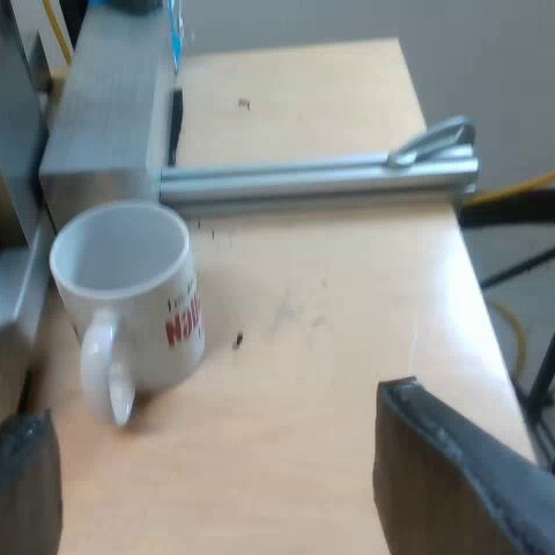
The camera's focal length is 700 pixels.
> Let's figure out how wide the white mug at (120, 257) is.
7.5 centimeters
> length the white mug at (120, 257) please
12.0 centimeters
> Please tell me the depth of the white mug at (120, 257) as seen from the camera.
45.7 centimeters
